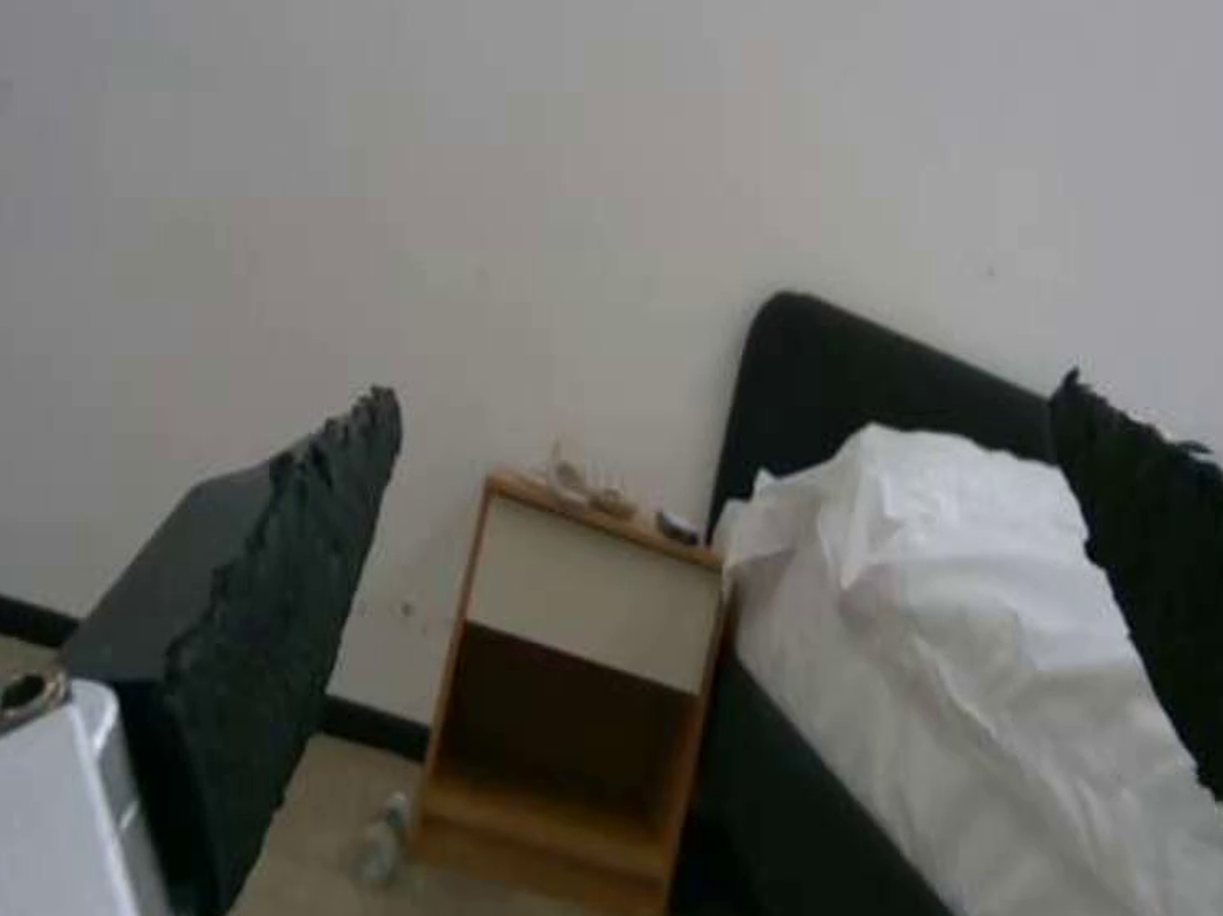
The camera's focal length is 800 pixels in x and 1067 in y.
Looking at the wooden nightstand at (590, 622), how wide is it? 0.393 meters.
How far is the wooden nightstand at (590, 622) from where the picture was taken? 1.186 meters.
